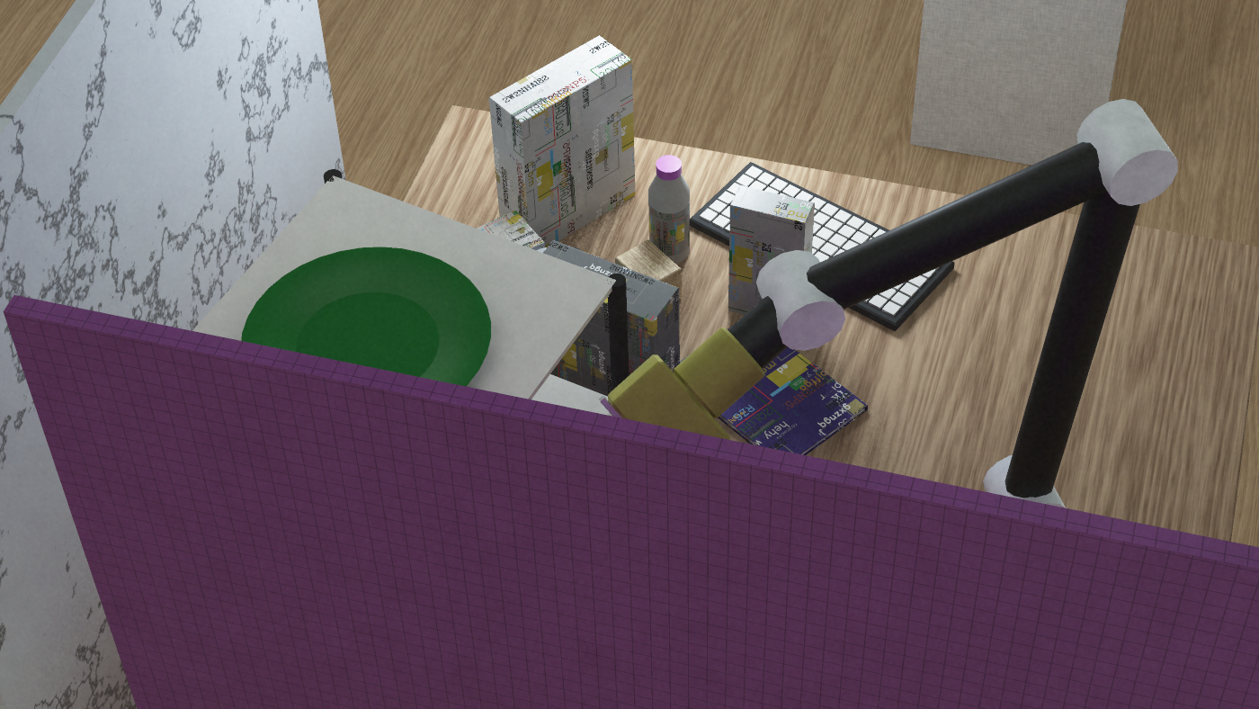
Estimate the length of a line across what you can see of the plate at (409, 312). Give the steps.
True size ≈ 22.1 cm
Endpoints: (273, 284), (490, 329)
Size in pixels = sqrt((490 - 273)^2 + (329 - 284)^2) = 222 px
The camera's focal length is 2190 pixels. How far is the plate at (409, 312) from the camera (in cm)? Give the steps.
Distance from the camera = focal length * true size / size in pixels = 2190 * 22.1 / 222 = 218.0 cm
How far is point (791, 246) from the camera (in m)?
2.488
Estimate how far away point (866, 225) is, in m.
2.673
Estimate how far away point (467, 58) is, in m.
4.156
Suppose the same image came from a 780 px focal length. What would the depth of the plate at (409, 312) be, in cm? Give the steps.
Distance from the camera = focal length * true size / size in pixels = 780 * 22.1 / 222 = 77.6 cm
